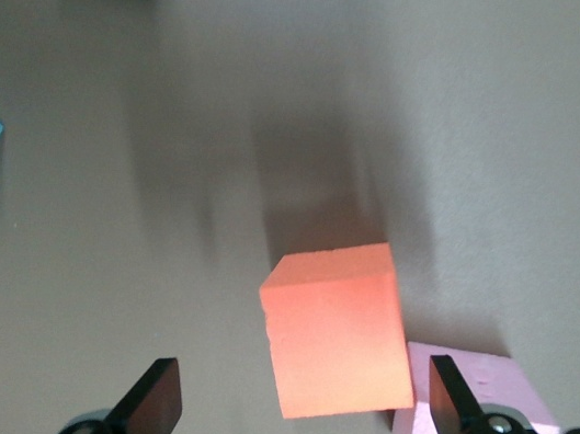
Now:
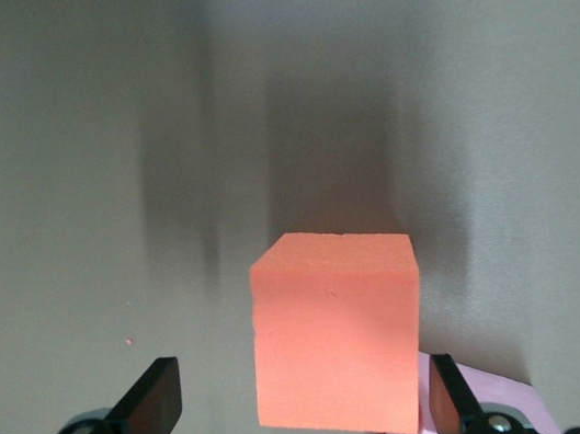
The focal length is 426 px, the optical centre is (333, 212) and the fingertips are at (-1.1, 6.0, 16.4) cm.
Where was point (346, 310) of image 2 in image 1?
[342, 313]
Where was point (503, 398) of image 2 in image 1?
[488, 372]
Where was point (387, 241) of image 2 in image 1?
[370, 251]
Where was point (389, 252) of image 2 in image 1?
[372, 260]
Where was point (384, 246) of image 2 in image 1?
[367, 255]
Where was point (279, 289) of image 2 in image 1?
[285, 303]
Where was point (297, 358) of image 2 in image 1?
[307, 357]
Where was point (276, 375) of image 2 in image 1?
[291, 373]
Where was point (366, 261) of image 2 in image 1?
[353, 270]
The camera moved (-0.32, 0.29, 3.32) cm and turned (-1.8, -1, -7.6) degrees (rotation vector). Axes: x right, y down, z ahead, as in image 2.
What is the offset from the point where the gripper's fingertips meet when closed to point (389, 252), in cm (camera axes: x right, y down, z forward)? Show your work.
Same point in image 1: (372, 260)
Lens distortion: small, but there's too little parallax to triangulate reliably
Depth by eye ≈ 16.4 cm
Right of the camera = (x - centre x) × depth / focal length = (389 - 333) × 16.4 / 426 = 2.2 cm
Down from the camera = (y - centre y) × depth / focal length = (252 - 212) × 16.4 / 426 = 1.5 cm
From the fingertips = (right, down, depth) - fingertips = (2.2, 1.5, 16.4) - (-1.1, 6.0, 16.4) = (3.3, -4.5, 0.0) cm
Between the fingers? no
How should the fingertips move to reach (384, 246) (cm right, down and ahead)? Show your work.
Same point in image 1: (367, 255)
Lens distortion: small
Without the rotation = (367, 255) rotated by (1.8, 1, 7.6) degrees = (369, 246)
Disparity in x = 369 - 384 = -15 px
Pixels from centre = 369 - 333 = 36 px
Depth = (focal length × move right - pixels from centre × move ahead) / disparity = (426 × (-0.32) - 36 × 3.32) / (-15) = (-136.32 - 119.52) / (-15) = -255.84 / (-15) = 17.1 cm
Right of the camera = (x - centre x) × depth / focal length = (384 - 333) × 17.1 / 426 = 2.0 cm
Down from the camera = (y - centre y) × depth / focal length = (246 - 212) × 17.1 / 426 = 1.4 cm
From the fingertips = (right, down, depth) - fingertips = (2.0, 1.4, 17.1) - (-1.1, 6.0, 16.4) = (3.1, -4.6, 0.7) cm
Between the fingers? no
